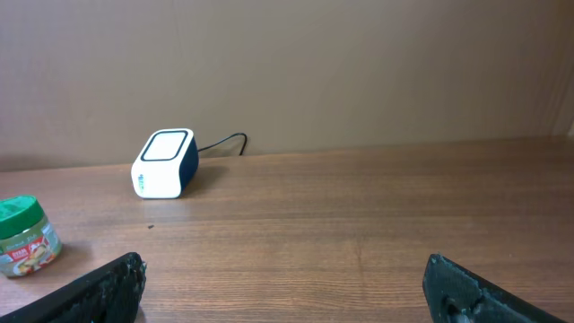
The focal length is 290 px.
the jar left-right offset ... Left: 31.5 cm.
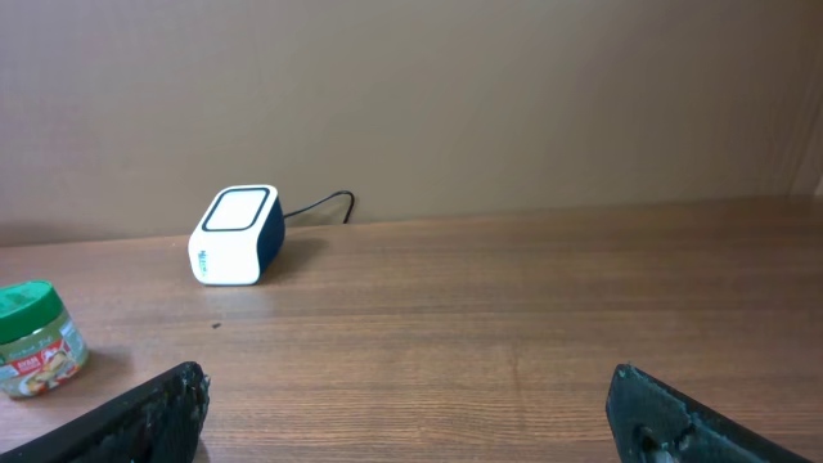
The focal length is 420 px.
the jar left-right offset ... Left: 31.5 cm.
